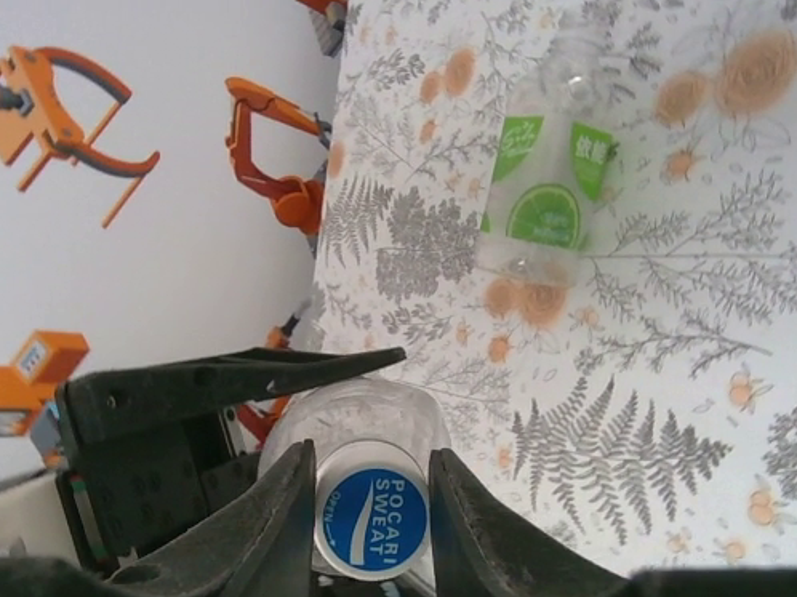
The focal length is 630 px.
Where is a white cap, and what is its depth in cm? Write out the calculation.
Location: (372, 527)
Opposite edges: (372, 440), (372, 580)
Span in the image = 580 − 440 = 140 px
Actual span ≈ 3.2 cm
Depth = focal length × actual span ÷ span in the image = 630 × 3.2 ÷ 140 = 14.4 cm
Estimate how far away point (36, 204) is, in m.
0.642
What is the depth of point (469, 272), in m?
0.506
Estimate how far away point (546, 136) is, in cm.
36.5
